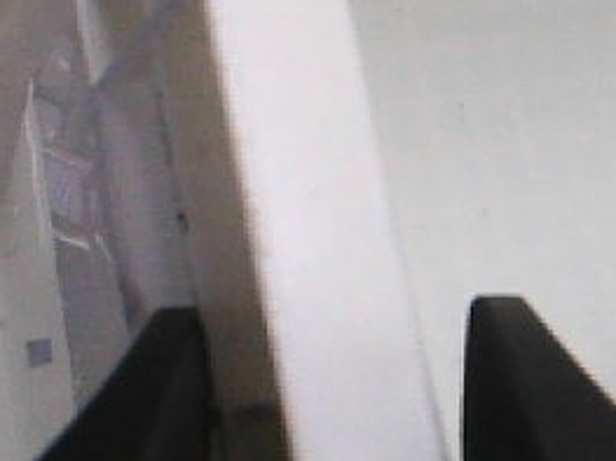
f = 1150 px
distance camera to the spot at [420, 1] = 14.8 inches
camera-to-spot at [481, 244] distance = 14.6 inches
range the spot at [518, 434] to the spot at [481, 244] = 10.9 inches
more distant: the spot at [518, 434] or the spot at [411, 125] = the spot at [411, 125]
